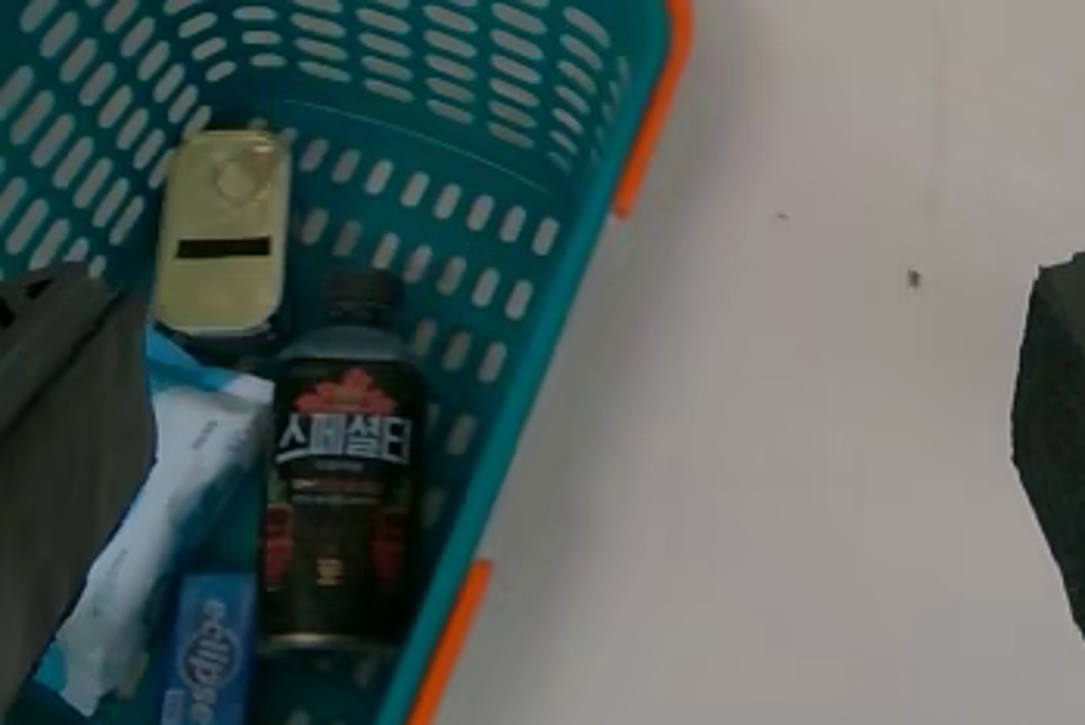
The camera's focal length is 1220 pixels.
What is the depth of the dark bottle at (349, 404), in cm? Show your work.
Physical size ≈ 16.4 cm
Opposite edges: (334, 648), (358, 269)
Size in pixels = √((358 − 334)² + (648 − 269)²) = 380 px
Depth = focal length × physical size ÷ size in pixels = 1220 × 16.4 ÷ 380 = 52.7 cm
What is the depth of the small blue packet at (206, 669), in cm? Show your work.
Physical size ≈ 3.2 cm
Opposite edges: (168, 666), (246, 674)
Size in pixels = √((246 − 168)² + (674 − 666)²) = 78 px
Depth = focal length × physical size ÷ size in pixels = 1220 × 3.2 ÷ 78 = 50.1 cm
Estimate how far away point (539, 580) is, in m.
0.421
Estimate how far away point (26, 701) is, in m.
0.493
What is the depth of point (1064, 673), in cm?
42.7
